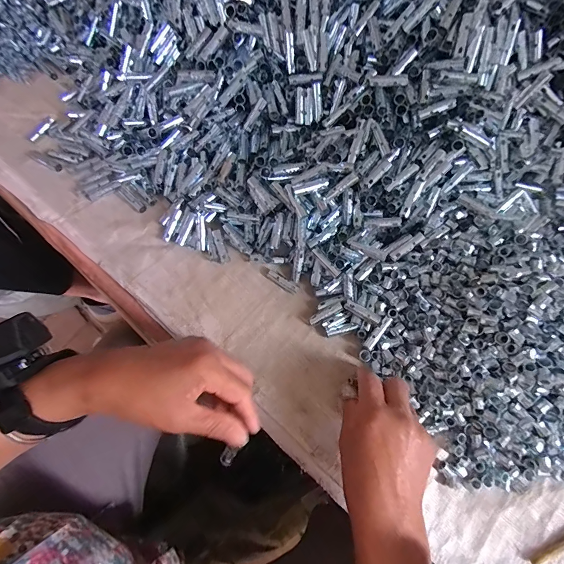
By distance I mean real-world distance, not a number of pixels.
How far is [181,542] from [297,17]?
0.685 metres

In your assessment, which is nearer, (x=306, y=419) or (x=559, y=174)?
(x=306, y=419)

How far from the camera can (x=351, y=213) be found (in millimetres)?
379

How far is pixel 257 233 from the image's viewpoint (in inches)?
15.29

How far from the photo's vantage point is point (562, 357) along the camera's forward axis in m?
0.310

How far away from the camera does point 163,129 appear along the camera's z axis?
0.400m

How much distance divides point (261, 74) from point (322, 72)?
0.069m

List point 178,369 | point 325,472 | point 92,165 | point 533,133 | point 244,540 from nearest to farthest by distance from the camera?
point 178,369 → point 325,472 → point 533,133 → point 92,165 → point 244,540

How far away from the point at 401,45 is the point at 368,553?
46.0cm

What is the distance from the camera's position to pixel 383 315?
358 mm

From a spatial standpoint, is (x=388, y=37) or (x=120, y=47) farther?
(x=120, y=47)

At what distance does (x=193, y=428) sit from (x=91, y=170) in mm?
330

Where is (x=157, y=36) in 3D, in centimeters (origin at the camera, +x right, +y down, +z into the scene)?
(-13.5, -26.7, 37.7)

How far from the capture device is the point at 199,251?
394 millimetres

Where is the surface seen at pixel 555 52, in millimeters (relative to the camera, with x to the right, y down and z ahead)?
(275, -230, 346)

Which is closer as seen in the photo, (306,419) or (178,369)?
(178,369)

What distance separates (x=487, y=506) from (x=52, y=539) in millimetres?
370

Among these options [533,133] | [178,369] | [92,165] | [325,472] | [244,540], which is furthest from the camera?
[244,540]

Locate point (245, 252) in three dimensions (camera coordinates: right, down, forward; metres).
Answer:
(-0.041, -0.033, 0.386)

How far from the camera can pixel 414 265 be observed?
361 mm

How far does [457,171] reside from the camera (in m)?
0.370

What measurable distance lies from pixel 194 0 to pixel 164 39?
50 mm

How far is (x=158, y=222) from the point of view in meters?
0.395
